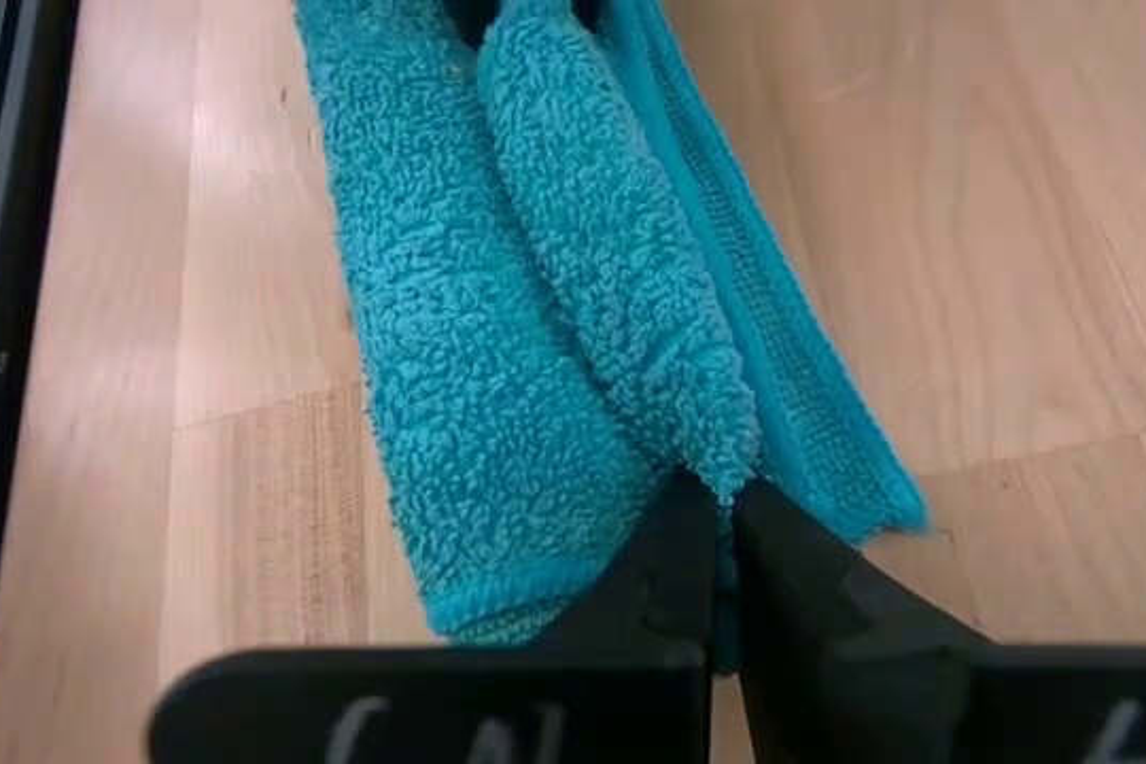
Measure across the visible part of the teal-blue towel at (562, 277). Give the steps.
Actual span ≈ 6.9 cm
Endpoints: (360, 335), (762, 220)
Apparent span = √((762 - 360)² + (335 - 220)²) = 418 px
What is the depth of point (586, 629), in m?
0.058
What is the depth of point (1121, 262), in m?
0.107
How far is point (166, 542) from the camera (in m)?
0.137
